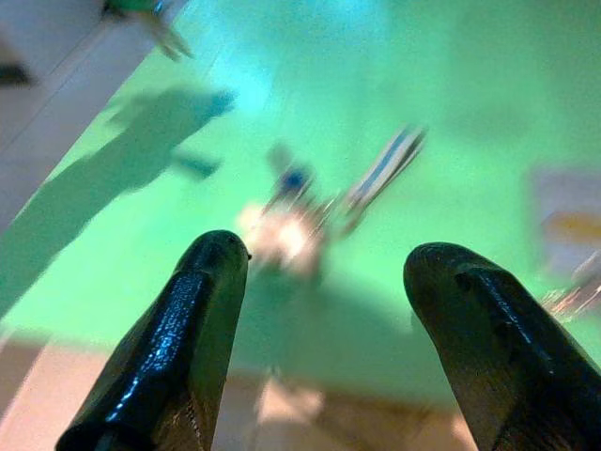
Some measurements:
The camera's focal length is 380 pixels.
how about the spot at pixel (435, 301), is it farther than 200 millimeters from the camera
Answer: No
What is the depth value of the spot at pixel (571, 252)? Tell me briefly.
Answer: Around 183 millimeters.
How far does the spot at pixel (309, 189) lie from the point of view of this shot? Tell me briefly.
Answer: Its depth is about 229 millimeters.
Tell me which of the spot at pixel (473, 412) and the spot at pixel (312, 132) sits nearer to the lens. Tell me briefly.
Answer: It's the spot at pixel (473, 412).
In terms of distance from the camera, does the spot at pixel (530, 179) exceed the spot at pixel (344, 116)?
Answer: No
what's the real distance the spot at pixel (530, 179) to the spot at pixel (473, 412)
Tell me briefly.
Answer: They're about 182 millimeters apart.
